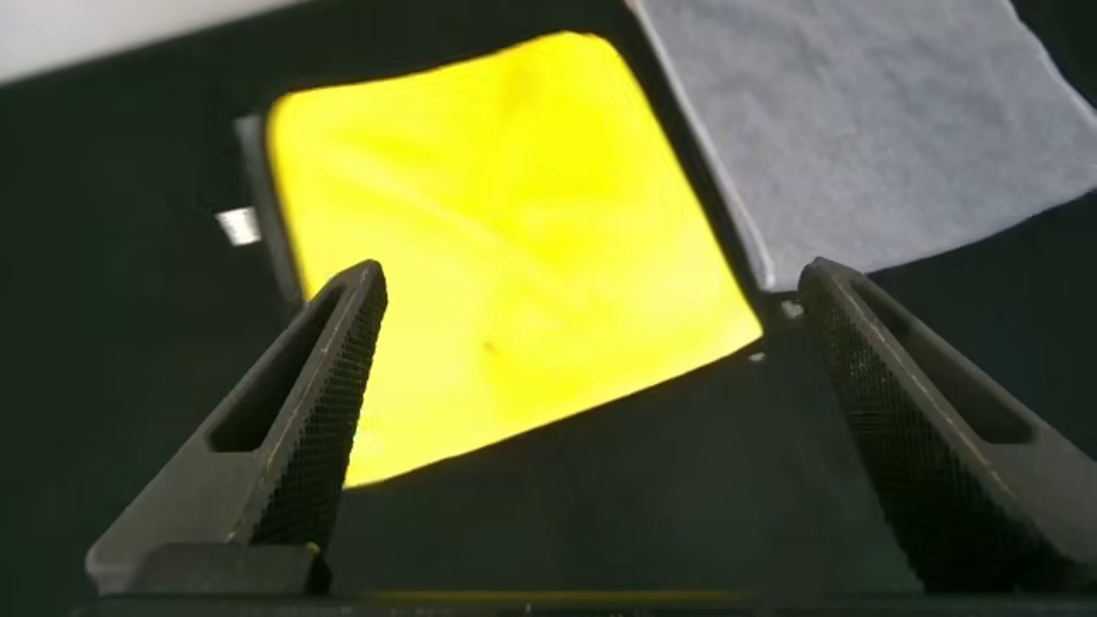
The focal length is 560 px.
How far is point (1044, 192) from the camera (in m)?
0.44
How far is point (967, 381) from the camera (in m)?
0.08
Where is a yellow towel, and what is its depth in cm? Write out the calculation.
Location: (497, 223)
Edge pixels: (471, 60), (557, 419)
Size in pixels = √((557 − 471)² + (419 − 60)²) = 369 px
Actual size ≈ 26.8 cm
Distance = focal length × actual size ÷ size in pixels = 560 × 26.8 ÷ 369 = 40.7 cm
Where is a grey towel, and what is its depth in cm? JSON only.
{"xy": [873, 120], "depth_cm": 43.0}
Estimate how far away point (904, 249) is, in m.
0.41
